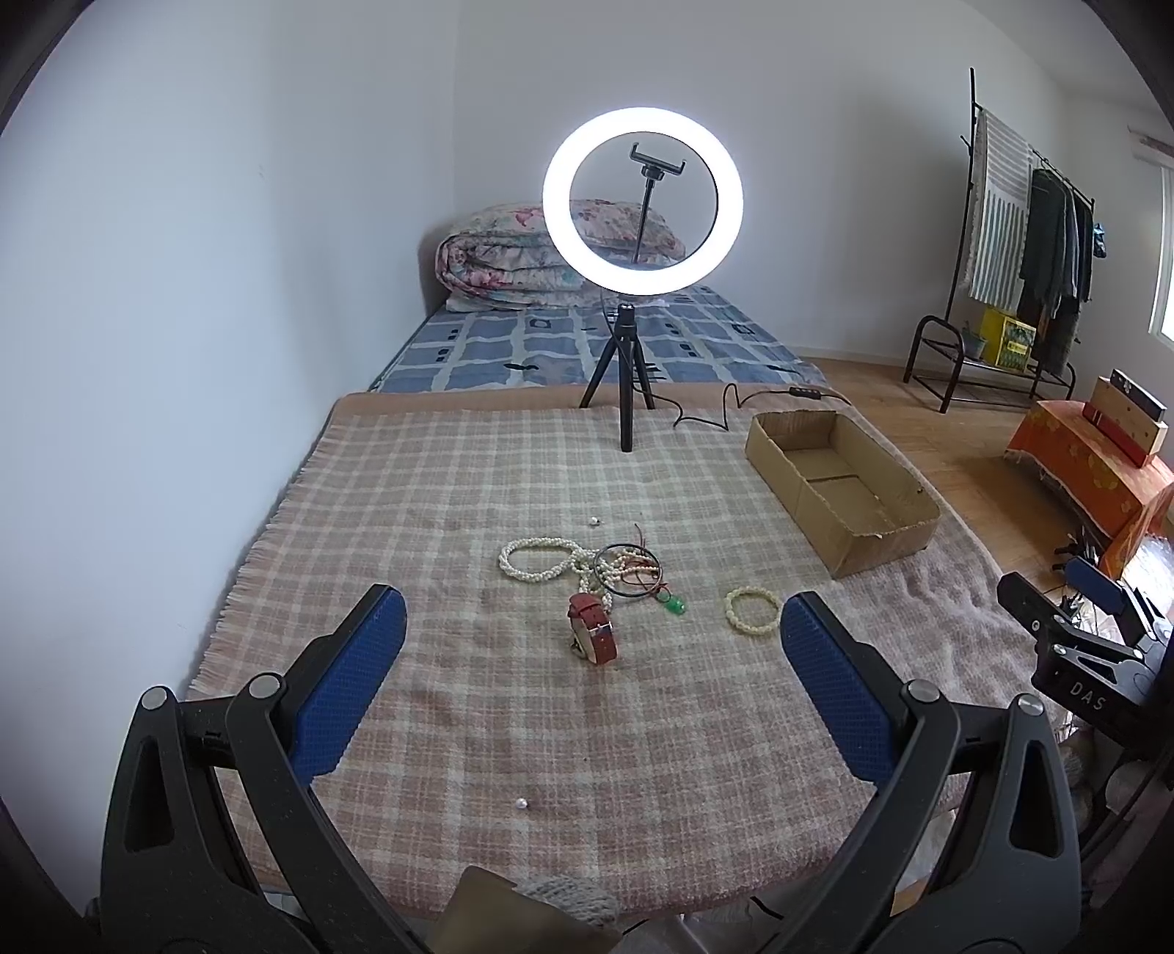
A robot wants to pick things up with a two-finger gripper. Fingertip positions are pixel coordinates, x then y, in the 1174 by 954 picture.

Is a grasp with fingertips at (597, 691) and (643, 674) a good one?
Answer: No

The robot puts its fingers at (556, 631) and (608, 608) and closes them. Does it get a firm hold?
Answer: Yes

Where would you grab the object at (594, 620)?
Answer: [[568, 643], [615, 623]]

